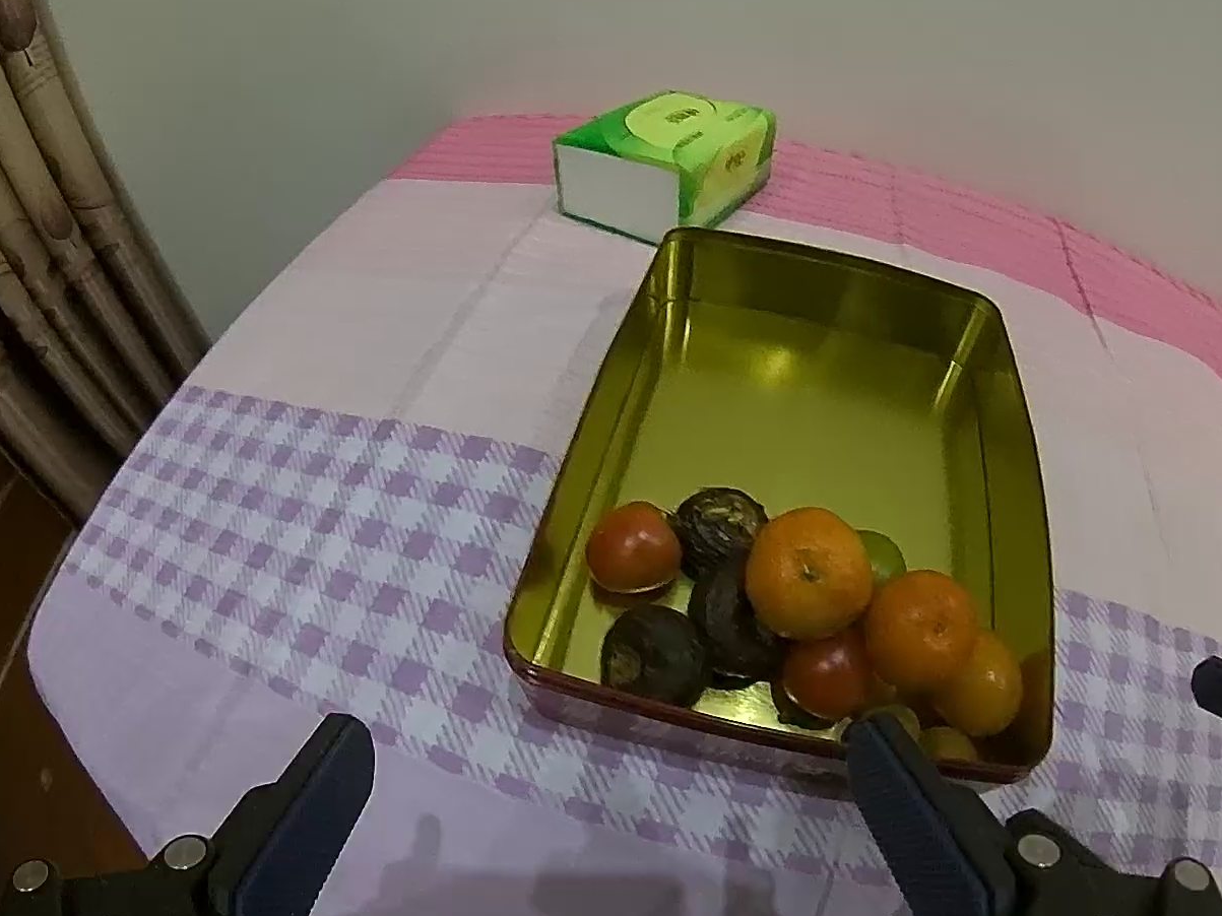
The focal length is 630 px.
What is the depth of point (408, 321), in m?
0.331
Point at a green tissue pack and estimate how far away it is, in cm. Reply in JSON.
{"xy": [666, 156], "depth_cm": 30.9}
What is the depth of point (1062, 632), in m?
0.218
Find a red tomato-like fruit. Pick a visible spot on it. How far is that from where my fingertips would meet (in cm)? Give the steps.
Where the fingertips would meet: at (609, 710), depth: about 13.1 cm
Red tomato-like fruit: at (633, 549), depth: about 22.1 cm
Forward = object depth - fingertip depth = 22.1 - 13.1 = 9.0 cm
Right of the fingertips: about 0.8 cm
Down from the fingertips: about -3.4 cm
Distance = sqrt(forward^2 + right^2 + down^2) = sqrt(9.0^2 + 0.8^2 + (-3.4)^2) = 9.7 cm
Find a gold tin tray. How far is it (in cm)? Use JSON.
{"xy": [819, 426], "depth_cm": 27.6}
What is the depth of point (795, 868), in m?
0.184
